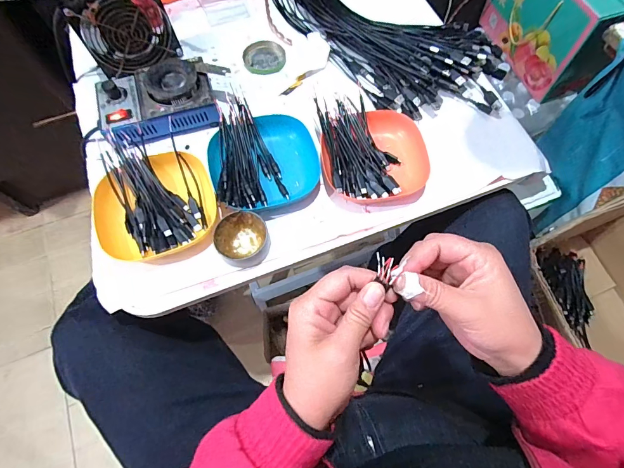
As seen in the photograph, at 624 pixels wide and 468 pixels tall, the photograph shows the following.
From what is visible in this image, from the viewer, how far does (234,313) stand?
3.081ft

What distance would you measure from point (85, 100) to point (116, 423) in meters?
0.457

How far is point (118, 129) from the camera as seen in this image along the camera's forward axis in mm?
484

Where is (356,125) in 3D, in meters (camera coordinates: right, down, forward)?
(0.063, -0.149, 0.489)

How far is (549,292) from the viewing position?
51.5 centimetres

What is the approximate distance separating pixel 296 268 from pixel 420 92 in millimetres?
591

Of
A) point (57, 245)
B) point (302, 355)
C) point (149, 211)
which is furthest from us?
point (57, 245)

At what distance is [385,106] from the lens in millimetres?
531

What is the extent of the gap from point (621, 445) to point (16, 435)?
108.8cm

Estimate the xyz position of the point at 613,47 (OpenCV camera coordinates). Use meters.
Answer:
(0.514, -0.318, 0.567)

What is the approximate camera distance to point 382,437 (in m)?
0.355

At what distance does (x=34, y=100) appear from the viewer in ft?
2.602

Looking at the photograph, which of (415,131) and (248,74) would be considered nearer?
(415,131)

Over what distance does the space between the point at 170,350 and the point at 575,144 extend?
2.742 feet

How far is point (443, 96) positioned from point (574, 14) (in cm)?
46.8

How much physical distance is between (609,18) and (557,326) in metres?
0.628

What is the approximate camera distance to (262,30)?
61.2 centimetres

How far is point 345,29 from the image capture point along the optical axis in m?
0.578

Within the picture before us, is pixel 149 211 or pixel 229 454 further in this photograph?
pixel 149 211

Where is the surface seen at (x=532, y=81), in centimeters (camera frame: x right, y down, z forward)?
(56.4, -38.9, 86.9)

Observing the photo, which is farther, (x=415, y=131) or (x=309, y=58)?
(x=309, y=58)

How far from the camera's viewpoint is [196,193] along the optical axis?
1.584 ft

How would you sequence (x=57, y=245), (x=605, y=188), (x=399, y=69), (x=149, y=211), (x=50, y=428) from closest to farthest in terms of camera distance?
(x=149, y=211)
(x=399, y=69)
(x=605, y=188)
(x=50, y=428)
(x=57, y=245)
